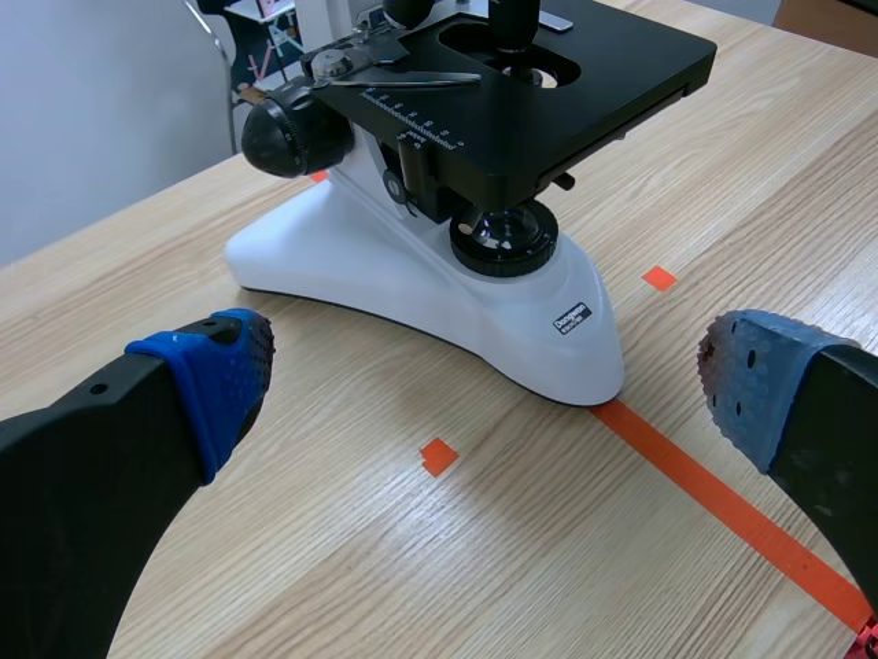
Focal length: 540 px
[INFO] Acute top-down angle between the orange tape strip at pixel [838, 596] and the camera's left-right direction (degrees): 50
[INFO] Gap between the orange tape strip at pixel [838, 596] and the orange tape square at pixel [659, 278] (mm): 106
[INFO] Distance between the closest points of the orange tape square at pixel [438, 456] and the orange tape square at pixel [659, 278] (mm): 196
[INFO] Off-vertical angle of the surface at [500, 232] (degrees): 71
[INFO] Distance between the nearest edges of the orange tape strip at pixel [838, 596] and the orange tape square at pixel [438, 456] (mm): 90
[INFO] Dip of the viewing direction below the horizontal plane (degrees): 51
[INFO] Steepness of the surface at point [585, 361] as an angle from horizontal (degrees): 55
